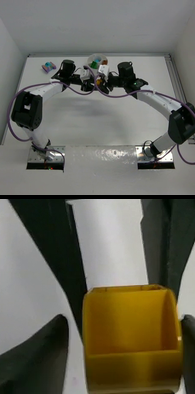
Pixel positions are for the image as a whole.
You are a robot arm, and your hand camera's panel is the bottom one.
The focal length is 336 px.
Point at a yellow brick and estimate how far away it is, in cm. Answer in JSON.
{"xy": [132, 332], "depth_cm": 12.2}
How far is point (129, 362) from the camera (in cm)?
11.1
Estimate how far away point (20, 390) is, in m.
0.083
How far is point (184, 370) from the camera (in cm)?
13.7
